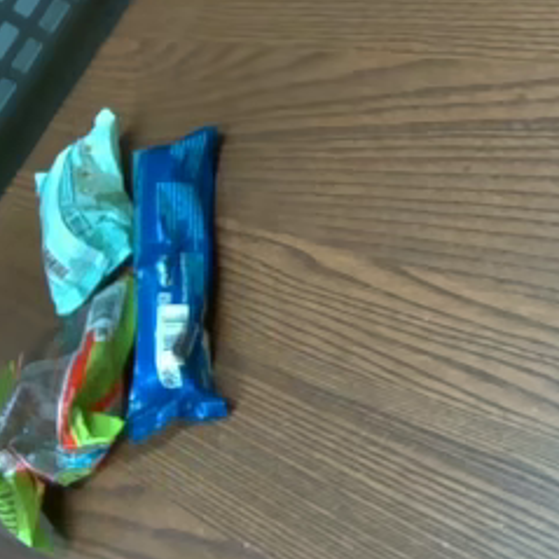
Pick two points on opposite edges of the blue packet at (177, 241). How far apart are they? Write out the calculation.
Actual span: about 17.1 cm
Edge pixels: (177, 143), (177, 419)
Span in the image = 419 - 143 = 276 px
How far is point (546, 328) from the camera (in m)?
0.346
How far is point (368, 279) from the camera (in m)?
0.405
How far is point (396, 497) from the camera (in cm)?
35.7
